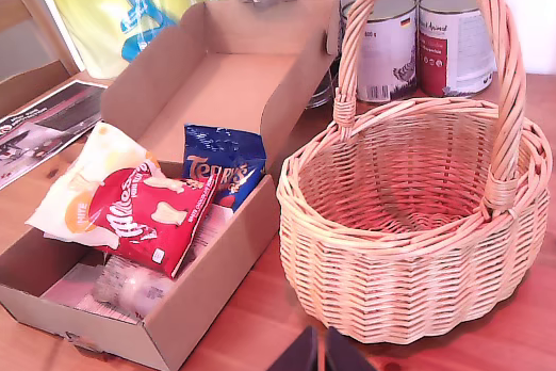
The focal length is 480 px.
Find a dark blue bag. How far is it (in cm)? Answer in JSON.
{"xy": [223, 166], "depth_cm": 50.0}
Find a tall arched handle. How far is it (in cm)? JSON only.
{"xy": [505, 121], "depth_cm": 27.2}
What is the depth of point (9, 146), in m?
0.777
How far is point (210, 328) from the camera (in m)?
0.434
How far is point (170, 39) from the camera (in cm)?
60.3
